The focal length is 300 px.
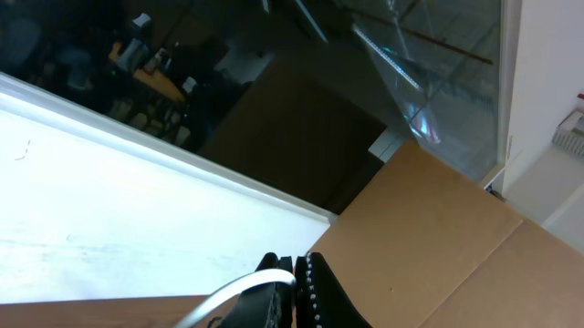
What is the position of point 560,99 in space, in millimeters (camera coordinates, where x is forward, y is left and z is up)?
(1813, -1648, 401)

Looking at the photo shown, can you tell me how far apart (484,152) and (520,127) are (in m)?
0.436

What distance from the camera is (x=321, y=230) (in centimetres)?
108.5

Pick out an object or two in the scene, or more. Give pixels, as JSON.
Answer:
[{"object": "white cable", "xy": [235, 292]}]

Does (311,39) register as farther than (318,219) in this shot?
No

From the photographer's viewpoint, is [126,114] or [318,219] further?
[318,219]

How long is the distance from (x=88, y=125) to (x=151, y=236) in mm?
279

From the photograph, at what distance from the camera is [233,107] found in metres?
0.676

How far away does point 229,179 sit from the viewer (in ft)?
2.234

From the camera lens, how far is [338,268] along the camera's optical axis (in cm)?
103.8

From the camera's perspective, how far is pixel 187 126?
0.625 m

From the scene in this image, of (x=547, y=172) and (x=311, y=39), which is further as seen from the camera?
(x=547, y=172)

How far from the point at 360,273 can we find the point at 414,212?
0.887 ft

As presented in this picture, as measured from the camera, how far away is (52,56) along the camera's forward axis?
429 millimetres

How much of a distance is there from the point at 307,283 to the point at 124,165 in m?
0.511

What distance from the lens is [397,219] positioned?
38.57 inches

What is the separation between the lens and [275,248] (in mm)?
962

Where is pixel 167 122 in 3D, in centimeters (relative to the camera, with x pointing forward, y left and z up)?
(59.2, 25.4, 8.4)
